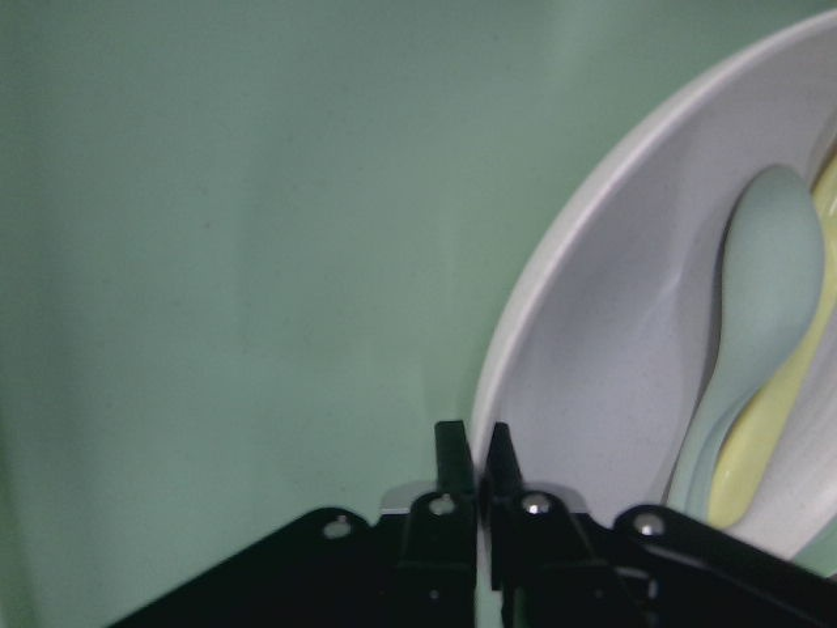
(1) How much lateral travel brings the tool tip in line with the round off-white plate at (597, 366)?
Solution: Right by 0.04 meters.
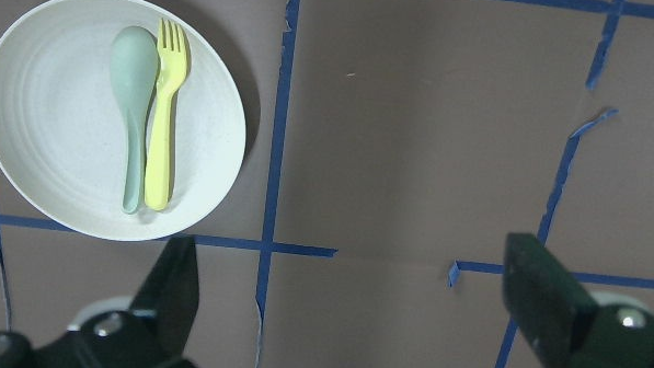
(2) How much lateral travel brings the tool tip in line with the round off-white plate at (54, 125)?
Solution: Left by 0.22 meters.
